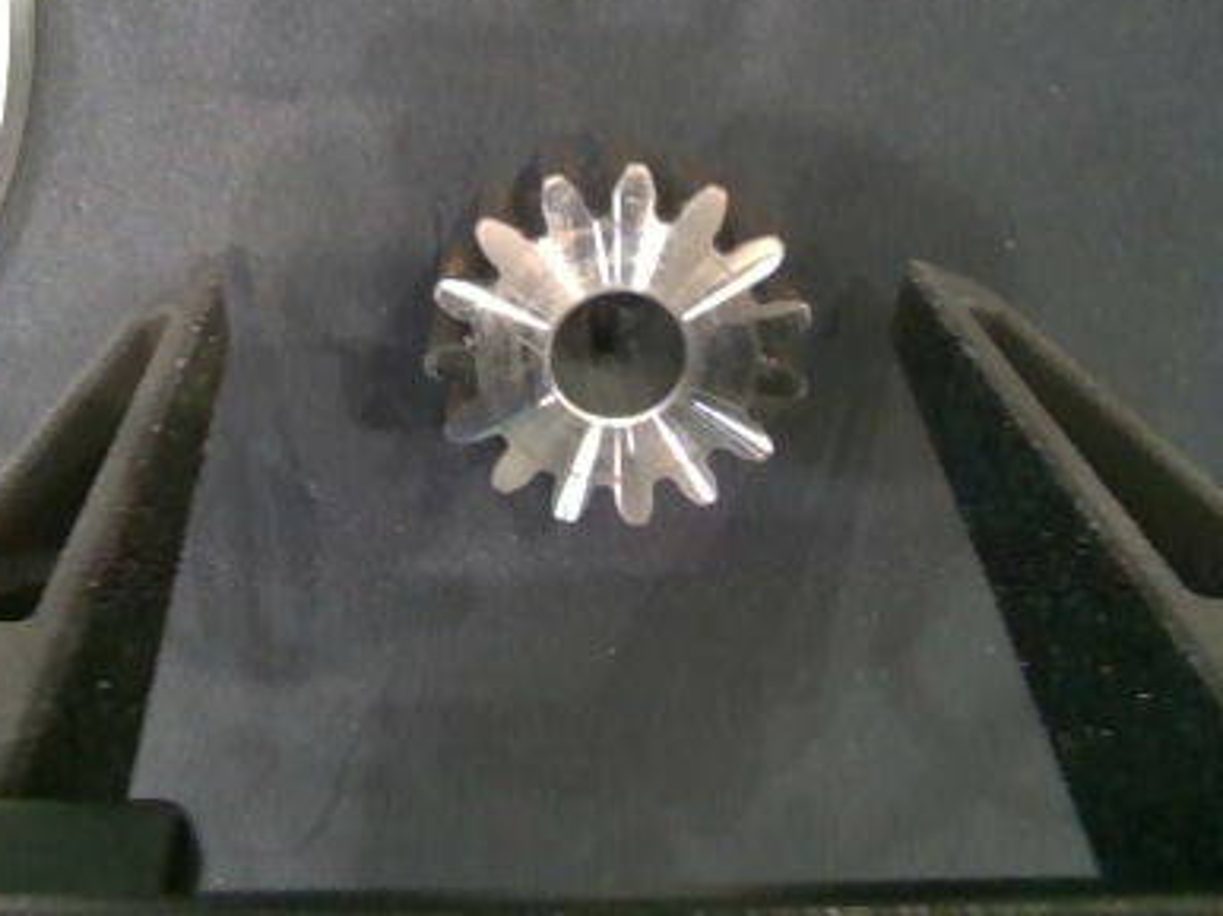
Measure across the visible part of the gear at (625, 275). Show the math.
True size: about 3.6 cm
Endpoints: (605, 486), (636, 161)
Apparent size = sqrt((636 - 605)^2 + (486 - 161)^2) = 326 px
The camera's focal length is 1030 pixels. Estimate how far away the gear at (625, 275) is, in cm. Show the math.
Distance = focal length * true size / apparent size = 1030 * 3.6 / 326 = 11.4 cm
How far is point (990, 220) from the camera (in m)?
0.13
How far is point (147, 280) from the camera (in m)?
0.14
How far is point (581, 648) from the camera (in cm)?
15.5
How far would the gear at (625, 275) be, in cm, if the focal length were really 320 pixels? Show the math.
Distance = focal length * true size / apparent size = 320 * 3.6 / 326 = 3.5 cm
